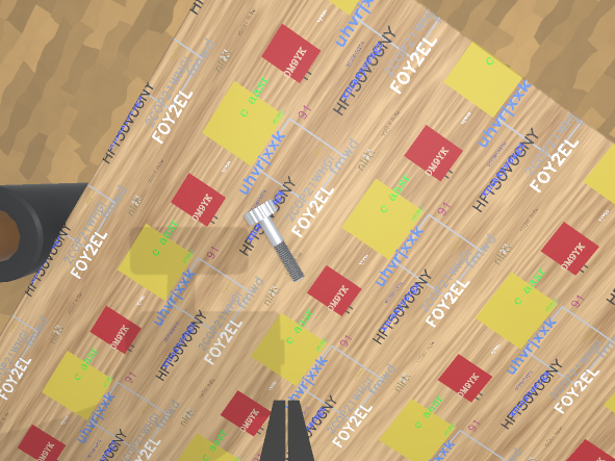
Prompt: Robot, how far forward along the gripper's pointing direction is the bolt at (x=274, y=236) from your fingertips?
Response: 26.6 cm

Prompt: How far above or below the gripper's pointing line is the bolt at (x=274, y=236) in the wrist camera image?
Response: up 0.8 cm

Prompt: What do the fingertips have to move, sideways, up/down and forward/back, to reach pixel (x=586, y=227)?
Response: right 27.2 cm, up 1.5 cm and forward 27.8 cm

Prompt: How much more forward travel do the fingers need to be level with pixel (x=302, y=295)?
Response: 28.4 cm

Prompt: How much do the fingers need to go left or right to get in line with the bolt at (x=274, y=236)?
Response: left 1.0 cm

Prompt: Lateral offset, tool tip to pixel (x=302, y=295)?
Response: right 1.6 cm

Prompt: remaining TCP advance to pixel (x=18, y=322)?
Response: 29.1 cm

